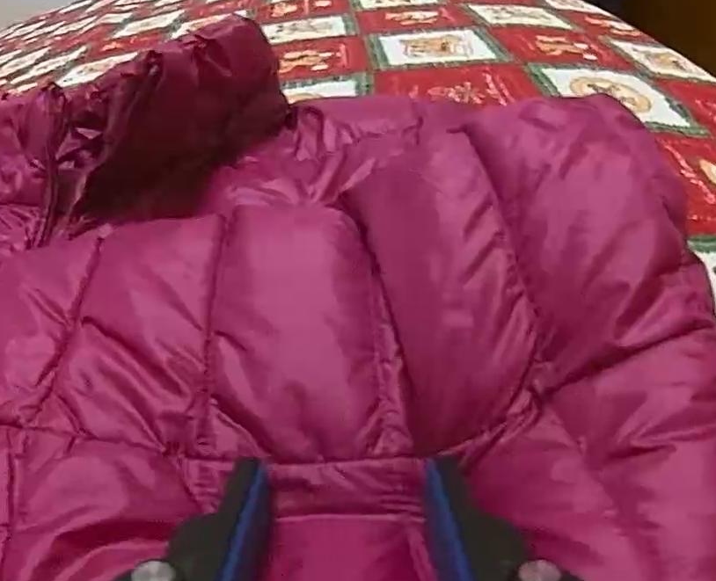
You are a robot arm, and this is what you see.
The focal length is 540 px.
- Can you tell how far the surface at (31, 209) is from the camera? Write numbers in words.
- twenty-three centimetres
- In this photo, does the surface at (105, 222) lie less than 40 centimetres from the point the shot was taken from? Return a boolean.
- true
- Please tell me the depth of the surface at (214, 297) as seen from the camera. Write numbers in words.
- fifteen centimetres
- Does the surface at (274, 181) fall at a range of less than 10 centimetres from the camera? Return a boolean.
- false
- How much distance lies between the surface at (214, 297) and the surface at (105, 222), point to point? Write numbers in words.
- nine centimetres
- closest to cam between the surface at (47, 113) and the surface at (357, 290)?
- the surface at (357, 290)
- Find the depth of the surface at (402, 124). Write numbers in words.
- twenty-four centimetres
